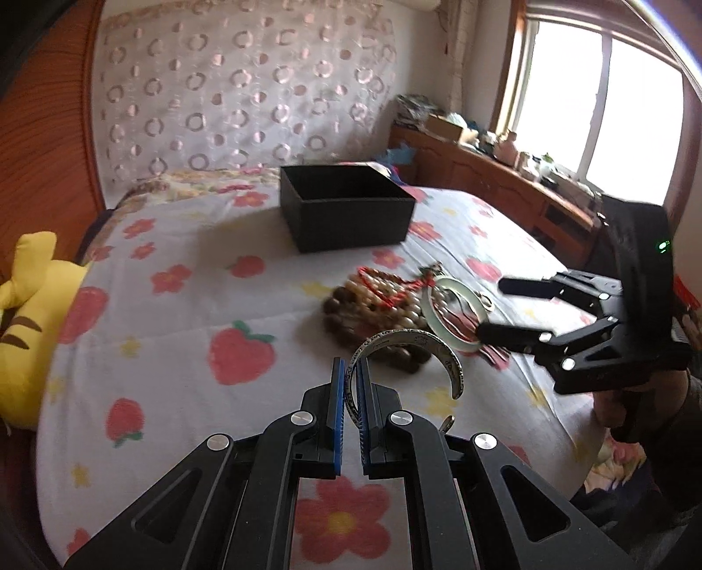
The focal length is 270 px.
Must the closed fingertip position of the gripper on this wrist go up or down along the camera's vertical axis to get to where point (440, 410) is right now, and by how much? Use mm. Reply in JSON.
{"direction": "down", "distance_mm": 40}

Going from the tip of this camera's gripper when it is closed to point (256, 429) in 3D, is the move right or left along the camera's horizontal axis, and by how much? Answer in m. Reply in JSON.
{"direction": "left", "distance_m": 0.055}

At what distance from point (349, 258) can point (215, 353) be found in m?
0.161

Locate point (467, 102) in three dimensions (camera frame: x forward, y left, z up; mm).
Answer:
(1645, -969, 1623)

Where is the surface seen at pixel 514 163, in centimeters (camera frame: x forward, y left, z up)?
(136.4, -107.1, 88.4)

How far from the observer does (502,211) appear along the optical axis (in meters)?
1.324

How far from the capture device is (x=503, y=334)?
0.154m

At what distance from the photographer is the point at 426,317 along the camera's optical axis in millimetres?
197

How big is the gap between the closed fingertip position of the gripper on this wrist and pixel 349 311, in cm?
7.5

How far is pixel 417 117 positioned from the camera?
178.2cm

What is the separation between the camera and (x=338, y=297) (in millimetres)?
208

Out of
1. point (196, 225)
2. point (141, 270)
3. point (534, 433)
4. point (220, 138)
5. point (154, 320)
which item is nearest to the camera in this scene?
point (534, 433)

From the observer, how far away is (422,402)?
0.547 feet

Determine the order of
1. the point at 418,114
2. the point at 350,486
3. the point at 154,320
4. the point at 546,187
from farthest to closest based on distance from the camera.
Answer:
the point at 418,114, the point at 546,187, the point at 154,320, the point at 350,486

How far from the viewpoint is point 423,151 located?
177.1 centimetres

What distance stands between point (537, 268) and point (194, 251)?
0.458 metres

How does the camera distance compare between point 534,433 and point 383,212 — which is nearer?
point 534,433

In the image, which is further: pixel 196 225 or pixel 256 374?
pixel 196 225

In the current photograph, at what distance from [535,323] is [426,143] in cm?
193.3

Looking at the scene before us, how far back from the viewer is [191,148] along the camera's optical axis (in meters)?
1.508

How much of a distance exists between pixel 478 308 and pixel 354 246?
14.4cm

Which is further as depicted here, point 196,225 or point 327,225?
point 196,225

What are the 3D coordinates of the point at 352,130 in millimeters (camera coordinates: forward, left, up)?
(1910, -17, 1380)

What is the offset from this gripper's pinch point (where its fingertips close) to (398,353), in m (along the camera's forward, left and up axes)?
(0.050, -0.033, -0.003)

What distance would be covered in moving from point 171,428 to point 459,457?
0.158m

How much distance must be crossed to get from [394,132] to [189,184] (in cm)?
175.1

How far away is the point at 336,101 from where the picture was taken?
1.699 meters
